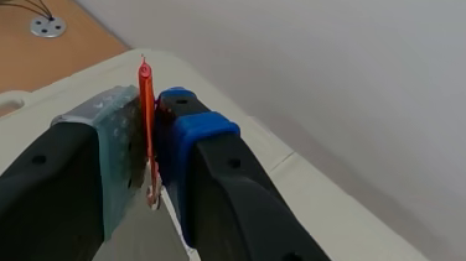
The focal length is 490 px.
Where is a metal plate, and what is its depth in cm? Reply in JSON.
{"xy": [43, 27], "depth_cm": 101.1}
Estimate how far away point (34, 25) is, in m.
1.009
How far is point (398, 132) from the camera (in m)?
0.651
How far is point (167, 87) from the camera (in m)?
0.642
